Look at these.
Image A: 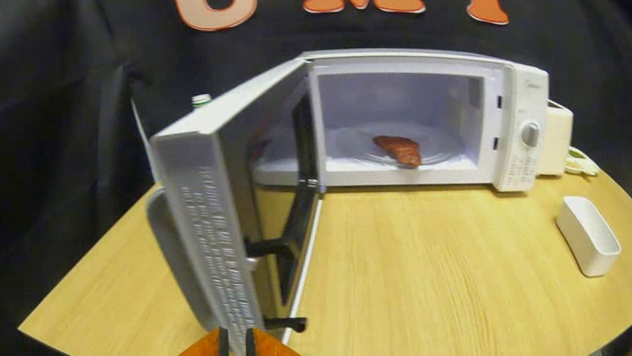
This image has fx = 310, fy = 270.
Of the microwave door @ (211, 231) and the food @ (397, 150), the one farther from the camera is the food.
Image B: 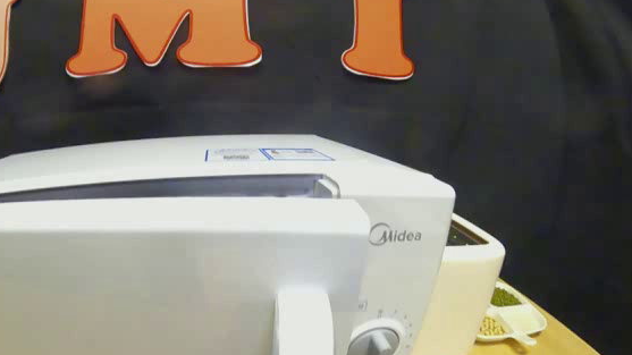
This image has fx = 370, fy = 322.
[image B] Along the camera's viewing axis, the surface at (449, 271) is 30.7 centimetres out.
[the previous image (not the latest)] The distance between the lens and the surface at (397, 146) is 55.0 centimetres.
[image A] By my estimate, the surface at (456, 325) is 26.8 centimetres from the camera.
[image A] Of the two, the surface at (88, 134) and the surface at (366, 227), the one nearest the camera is the surface at (366, 227).
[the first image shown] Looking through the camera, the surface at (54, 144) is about 60.7 centimetres away.
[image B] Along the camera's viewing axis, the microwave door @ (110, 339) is 12.7 centimetres out.
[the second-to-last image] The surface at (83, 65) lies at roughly 68.4 centimetres from the camera.
